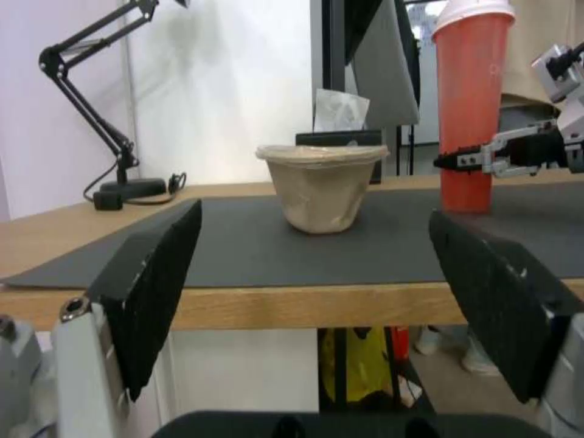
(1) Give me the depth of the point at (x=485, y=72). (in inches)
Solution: 13.2 inches
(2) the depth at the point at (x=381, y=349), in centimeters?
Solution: 119.2 centimeters
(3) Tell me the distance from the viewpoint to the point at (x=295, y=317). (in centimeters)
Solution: 21.6 centimeters
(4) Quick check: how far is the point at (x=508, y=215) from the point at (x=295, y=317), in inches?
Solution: 11.8 inches
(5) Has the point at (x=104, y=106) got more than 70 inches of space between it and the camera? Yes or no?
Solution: no
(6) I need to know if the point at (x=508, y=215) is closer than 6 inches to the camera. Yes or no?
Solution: no
